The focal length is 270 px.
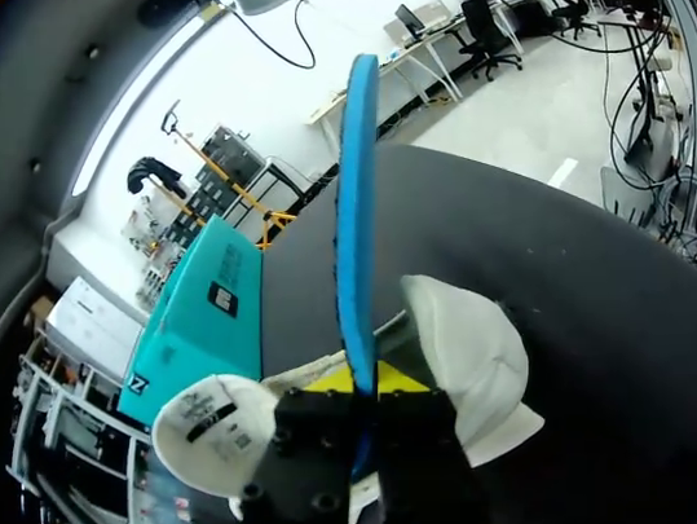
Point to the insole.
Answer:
(357, 194)

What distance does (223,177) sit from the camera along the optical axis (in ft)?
7.741

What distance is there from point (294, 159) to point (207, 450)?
10.105ft

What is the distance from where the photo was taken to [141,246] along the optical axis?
9.037 feet

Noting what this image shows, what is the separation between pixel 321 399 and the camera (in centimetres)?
8.1

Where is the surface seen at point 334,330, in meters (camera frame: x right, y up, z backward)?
(-0.016, -0.077, -0.302)

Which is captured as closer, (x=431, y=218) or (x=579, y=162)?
(x=431, y=218)

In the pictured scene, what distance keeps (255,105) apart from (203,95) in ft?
2.043

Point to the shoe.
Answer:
(481, 349)

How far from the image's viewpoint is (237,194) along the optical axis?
2.481 meters

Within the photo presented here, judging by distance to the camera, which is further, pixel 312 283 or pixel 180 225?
pixel 180 225

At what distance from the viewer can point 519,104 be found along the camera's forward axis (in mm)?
1616

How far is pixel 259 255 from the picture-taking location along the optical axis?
2.081 feet

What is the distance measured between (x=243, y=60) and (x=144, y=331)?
114.97 inches

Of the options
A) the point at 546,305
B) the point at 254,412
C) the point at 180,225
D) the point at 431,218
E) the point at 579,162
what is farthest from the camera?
the point at 180,225

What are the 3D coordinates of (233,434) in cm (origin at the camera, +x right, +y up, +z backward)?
(-6.5, -9.4, -11.8)

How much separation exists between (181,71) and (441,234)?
3315 millimetres

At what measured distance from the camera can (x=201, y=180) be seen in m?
2.347

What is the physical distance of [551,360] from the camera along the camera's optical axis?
5.20 inches
